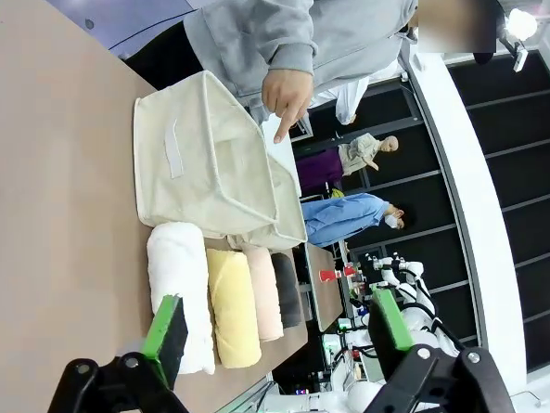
Checking the white towel at (181,285) against pixel (74,277), the one with less depth is pixel (74,277).
The straight-line distance between pixel (492,251) and the white towel at (181,285) is 424.4 cm.
Looking at pixel (123,362) and pixel (109,97), what sits nearer the lens is pixel (123,362).
Pixel (297,40) and pixel (492,251) differ in depth, and the closer of them is pixel (297,40).
The distance between the lens and pixel (363,2) is 67.4 cm.
Seen from the camera, pixel (225,100) lies at a depth of 59.4 cm.
